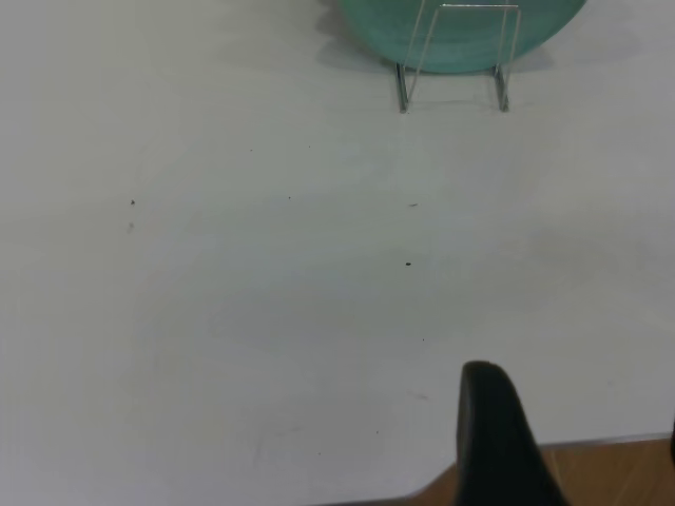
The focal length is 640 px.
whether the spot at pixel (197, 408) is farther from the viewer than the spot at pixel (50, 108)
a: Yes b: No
b
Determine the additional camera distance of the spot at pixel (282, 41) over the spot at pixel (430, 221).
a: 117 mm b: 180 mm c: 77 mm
c
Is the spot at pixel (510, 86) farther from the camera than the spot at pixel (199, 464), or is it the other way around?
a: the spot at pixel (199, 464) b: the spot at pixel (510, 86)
b
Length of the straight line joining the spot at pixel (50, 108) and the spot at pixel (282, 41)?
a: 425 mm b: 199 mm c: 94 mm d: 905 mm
b
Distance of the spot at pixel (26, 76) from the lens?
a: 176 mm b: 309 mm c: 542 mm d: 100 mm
c
